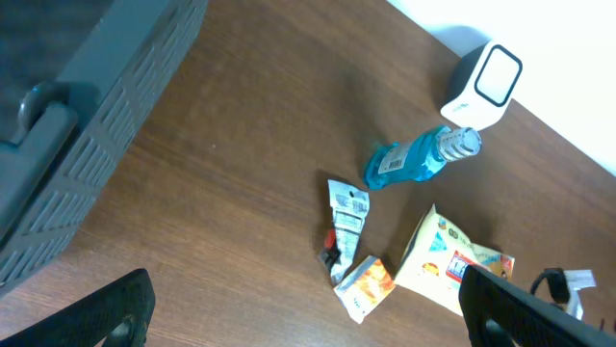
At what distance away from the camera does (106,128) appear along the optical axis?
20.3 centimetres

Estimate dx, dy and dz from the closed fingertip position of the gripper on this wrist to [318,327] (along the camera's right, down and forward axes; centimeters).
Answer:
(1.3, 17.0, 31.8)

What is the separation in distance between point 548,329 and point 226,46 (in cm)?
44.2

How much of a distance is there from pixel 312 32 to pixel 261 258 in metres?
0.339

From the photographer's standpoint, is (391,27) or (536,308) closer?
(536,308)

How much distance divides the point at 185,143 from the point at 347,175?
22.7 centimetres

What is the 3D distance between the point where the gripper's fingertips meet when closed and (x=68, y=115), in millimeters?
140

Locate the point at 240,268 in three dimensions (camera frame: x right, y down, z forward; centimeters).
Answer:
(-8.5, 11.7, 38.7)

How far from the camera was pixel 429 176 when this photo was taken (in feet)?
1.181

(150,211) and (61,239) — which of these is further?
(150,211)

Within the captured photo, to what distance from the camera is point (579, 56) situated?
0.507 m

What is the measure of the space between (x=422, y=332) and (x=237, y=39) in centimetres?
50.6

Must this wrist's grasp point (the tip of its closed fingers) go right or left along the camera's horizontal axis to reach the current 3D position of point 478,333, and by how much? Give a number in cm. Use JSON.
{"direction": "right", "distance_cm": 4.8}

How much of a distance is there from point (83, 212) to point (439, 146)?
0.360 meters

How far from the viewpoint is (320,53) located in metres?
0.475

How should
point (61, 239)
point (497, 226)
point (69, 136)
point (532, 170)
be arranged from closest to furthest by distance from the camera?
point (69, 136) < point (61, 239) < point (497, 226) < point (532, 170)

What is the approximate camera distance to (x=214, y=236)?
0.380 m

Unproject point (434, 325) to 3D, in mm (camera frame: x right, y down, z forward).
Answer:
(195, 235, 482)

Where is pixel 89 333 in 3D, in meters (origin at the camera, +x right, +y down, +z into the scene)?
(-0.049, 0.035, 0.069)

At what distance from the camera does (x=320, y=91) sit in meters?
0.465

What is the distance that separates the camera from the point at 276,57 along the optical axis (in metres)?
0.447

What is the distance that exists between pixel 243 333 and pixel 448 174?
0.404 meters

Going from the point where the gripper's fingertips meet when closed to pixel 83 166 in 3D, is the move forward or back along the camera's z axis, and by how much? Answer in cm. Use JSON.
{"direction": "forward", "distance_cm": 10.5}

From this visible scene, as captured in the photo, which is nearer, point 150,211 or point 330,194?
point 150,211

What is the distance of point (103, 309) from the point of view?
0.073 meters

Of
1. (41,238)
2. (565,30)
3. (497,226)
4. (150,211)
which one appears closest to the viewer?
(41,238)

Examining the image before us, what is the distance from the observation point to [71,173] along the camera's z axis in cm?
18.6
